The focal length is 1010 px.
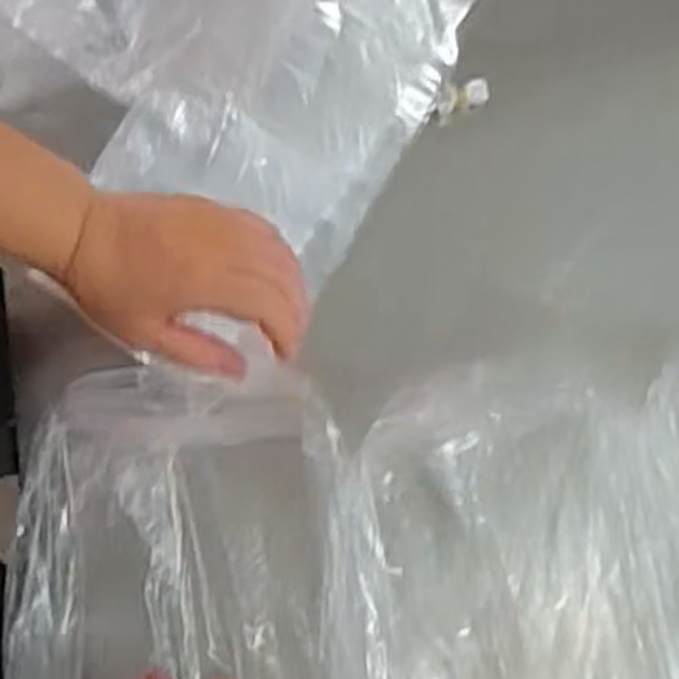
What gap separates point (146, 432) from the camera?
0.61 metres

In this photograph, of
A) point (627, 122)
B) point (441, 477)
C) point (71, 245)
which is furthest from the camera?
point (627, 122)

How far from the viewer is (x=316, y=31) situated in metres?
0.65

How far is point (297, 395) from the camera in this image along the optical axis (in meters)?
0.58

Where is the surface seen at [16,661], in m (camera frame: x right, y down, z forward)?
(-0.180, 0.179, 0.551)

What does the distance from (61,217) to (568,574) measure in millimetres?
375

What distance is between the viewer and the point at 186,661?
0.59 m

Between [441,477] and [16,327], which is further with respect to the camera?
[16,327]

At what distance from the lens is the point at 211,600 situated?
610mm

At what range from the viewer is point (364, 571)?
569mm

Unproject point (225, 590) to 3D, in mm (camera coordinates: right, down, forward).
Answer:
(-70, 154, 612)

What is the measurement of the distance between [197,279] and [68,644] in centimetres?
23.6

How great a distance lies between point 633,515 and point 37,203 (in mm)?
405

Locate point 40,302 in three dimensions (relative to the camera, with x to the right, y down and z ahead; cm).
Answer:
(-22.7, -2.8, 75.7)

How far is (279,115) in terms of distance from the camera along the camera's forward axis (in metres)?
0.67

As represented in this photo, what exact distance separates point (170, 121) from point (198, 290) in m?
0.20

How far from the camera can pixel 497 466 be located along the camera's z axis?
65.5 centimetres

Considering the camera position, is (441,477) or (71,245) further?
(441,477)

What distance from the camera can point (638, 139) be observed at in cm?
73.5

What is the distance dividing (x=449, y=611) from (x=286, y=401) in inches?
6.57

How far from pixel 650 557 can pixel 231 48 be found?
1.376 ft

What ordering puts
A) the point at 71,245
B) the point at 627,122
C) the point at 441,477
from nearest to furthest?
the point at 71,245
the point at 441,477
the point at 627,122

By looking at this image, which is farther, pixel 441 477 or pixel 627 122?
pixel 627 122
